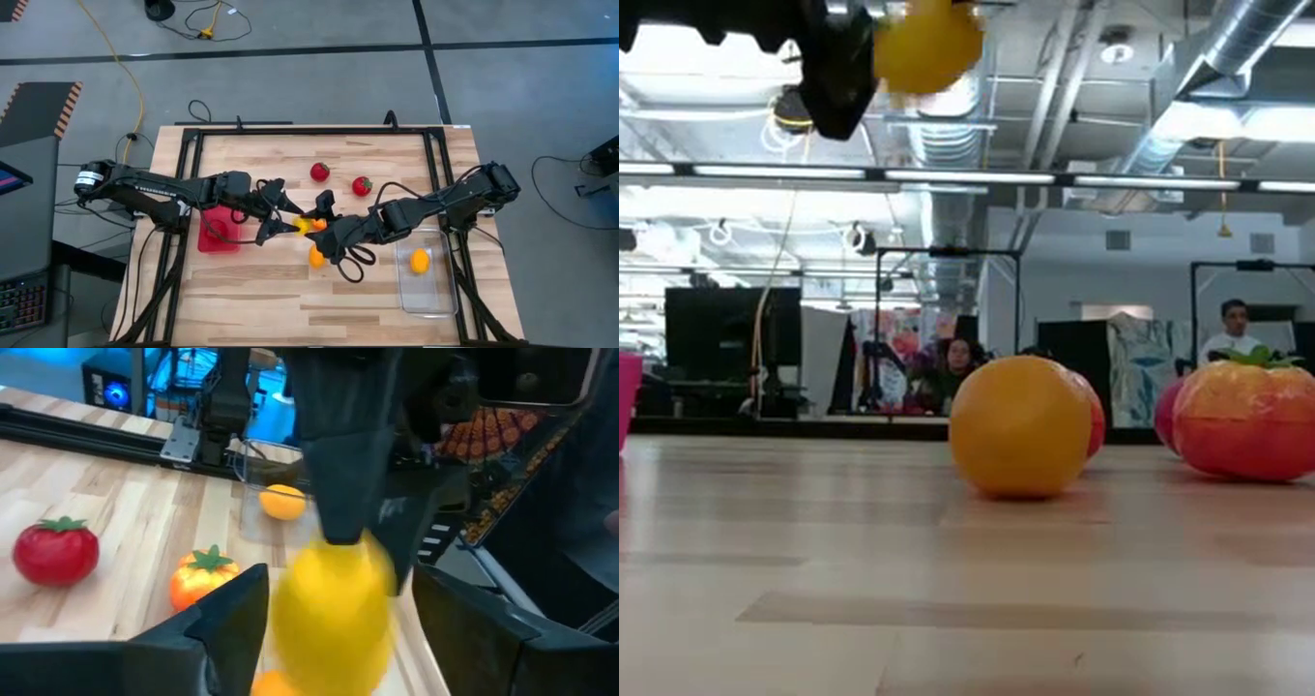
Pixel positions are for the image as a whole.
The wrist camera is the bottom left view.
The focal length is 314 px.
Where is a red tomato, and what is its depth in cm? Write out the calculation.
Pixel: (56, 551)
Endpoints: (56, 520), (56, 586)
Size in the image = 586 − 520 = 66 px
Real size ≈ 6.6 cm
Distance = focal length × real size / size in the image = 314 × 6.6 / 66 = 31.4 cm
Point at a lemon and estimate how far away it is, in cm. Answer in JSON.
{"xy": [333, 609], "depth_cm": 10.7}
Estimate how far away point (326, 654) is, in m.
0.110
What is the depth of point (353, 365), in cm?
10.5
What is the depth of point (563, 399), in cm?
13.6
